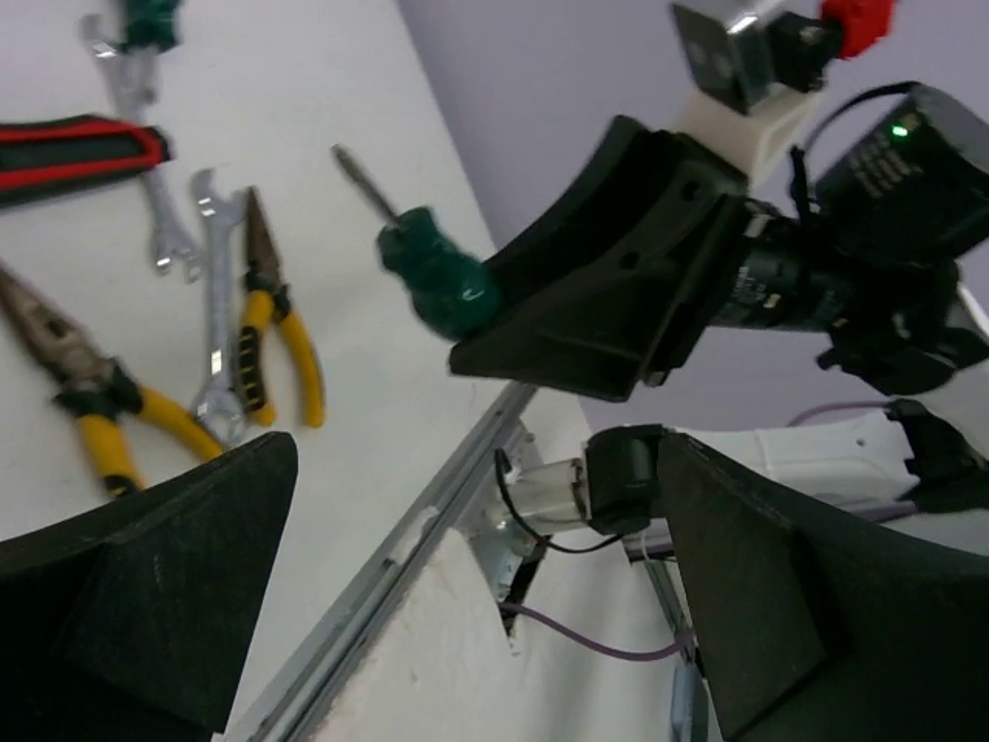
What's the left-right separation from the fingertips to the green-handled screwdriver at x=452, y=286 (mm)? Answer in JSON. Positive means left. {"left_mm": 11}
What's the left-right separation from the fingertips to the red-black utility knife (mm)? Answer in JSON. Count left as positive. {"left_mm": 194}
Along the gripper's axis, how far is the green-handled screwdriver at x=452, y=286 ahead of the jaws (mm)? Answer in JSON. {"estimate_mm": 81}
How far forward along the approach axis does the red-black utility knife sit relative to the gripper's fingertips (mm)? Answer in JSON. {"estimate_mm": 162}
